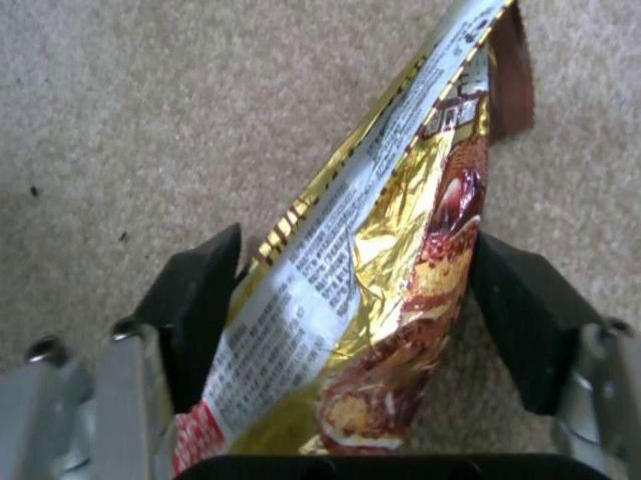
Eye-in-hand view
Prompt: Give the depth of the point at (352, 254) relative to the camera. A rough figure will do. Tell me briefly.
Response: 12 cm, roughly.

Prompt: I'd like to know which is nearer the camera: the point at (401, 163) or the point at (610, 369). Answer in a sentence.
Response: The point at (610, 369) is nearer.

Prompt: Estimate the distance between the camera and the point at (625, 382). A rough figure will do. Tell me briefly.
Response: Close to 7 cm.

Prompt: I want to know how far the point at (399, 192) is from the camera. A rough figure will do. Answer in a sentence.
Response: The depth is 11 cm.

